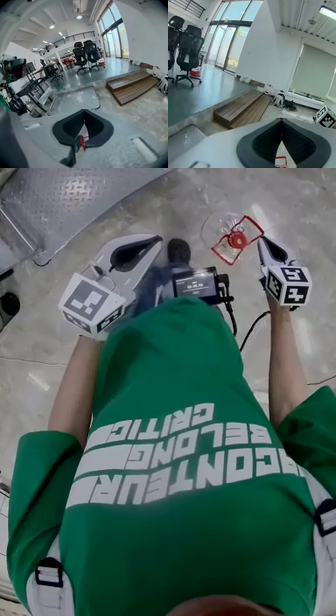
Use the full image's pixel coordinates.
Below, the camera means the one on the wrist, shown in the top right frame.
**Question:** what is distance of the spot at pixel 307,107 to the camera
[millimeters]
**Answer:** Approximately 2435 millimeters

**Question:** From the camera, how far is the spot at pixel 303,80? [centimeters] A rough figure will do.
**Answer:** Approximately 257 centimeters

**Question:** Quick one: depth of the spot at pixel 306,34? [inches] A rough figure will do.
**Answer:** Approximately 83 inches

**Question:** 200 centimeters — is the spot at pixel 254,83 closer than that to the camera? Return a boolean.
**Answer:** False

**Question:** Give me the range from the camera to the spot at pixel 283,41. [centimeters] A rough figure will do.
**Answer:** Approximately 258 centimeters

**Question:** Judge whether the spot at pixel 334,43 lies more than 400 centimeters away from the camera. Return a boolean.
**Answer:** False

